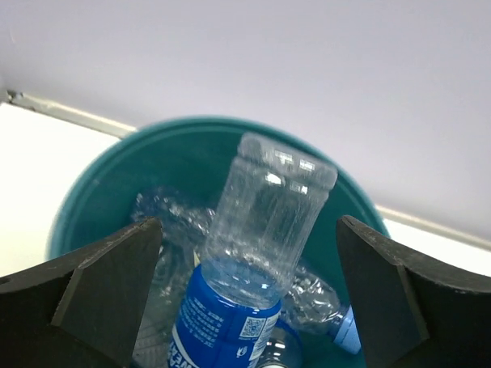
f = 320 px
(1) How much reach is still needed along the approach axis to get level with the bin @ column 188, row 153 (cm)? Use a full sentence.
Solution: The approach depth from the fingertips to the bin is about 11.8 cm.
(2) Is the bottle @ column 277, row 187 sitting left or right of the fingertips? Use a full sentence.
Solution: The bottle @ column 277, row 187 lies to the gripper's right.
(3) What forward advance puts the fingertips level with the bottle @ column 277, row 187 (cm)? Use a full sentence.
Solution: To be level with the bottle @ column 277, row 187, the gripper must still advance 3.2 cm.
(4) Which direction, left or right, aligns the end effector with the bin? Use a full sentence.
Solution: Aligning the TCP with the bin requires a shift to the left.
